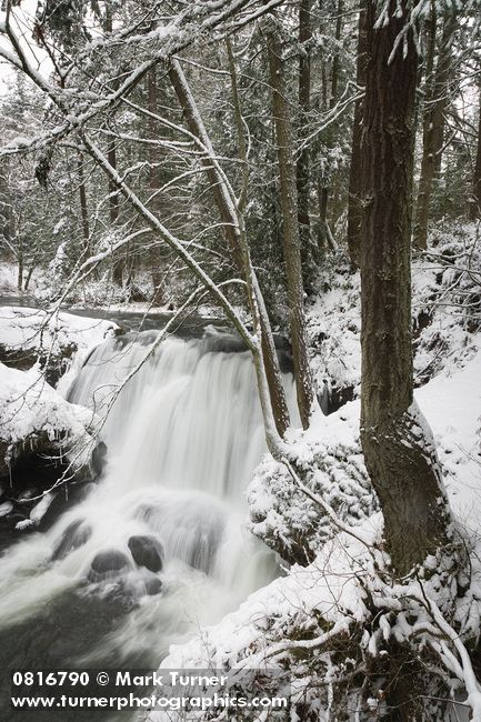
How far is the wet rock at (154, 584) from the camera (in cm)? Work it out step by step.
Opposite edges: (153, 574), (153, 595)
Real size ~ 34.1 cm
Apparent size = 595 - 574 = 21 px
Focal length ~ 400 px
Distance = focal length * real size / apparent size = 400 * 34.1 / 21 = 649.5 cm
